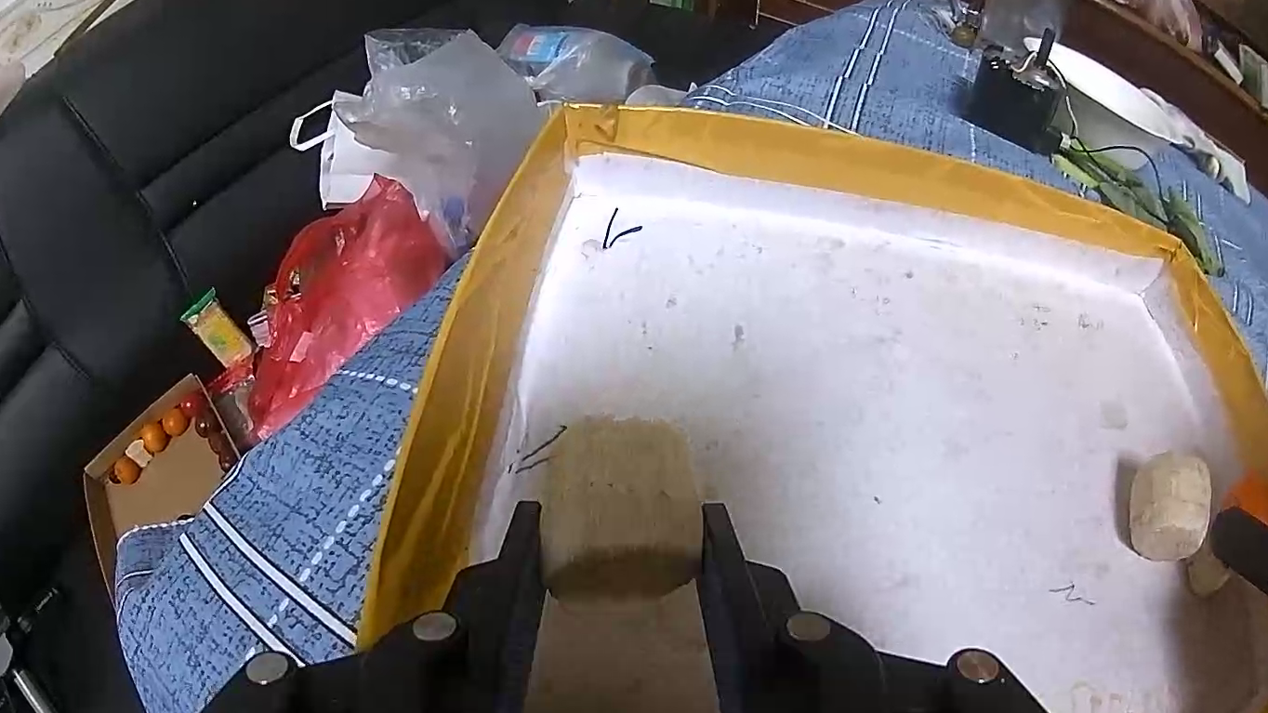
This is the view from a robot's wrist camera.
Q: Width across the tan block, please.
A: 3.0 centimeters.
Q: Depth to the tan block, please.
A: 10.4 centimeters.
